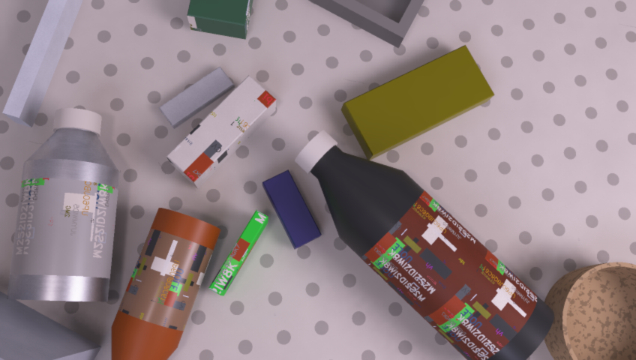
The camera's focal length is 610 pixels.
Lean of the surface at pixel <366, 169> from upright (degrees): 53
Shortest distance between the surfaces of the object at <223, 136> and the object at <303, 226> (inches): 1.3
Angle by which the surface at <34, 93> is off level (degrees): 90
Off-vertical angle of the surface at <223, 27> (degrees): 0
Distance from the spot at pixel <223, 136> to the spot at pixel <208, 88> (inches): 1.9
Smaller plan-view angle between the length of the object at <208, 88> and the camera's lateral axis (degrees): 38
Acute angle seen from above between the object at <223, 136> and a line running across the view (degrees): 48
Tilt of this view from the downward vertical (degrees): 12
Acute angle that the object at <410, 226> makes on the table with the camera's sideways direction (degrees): 43
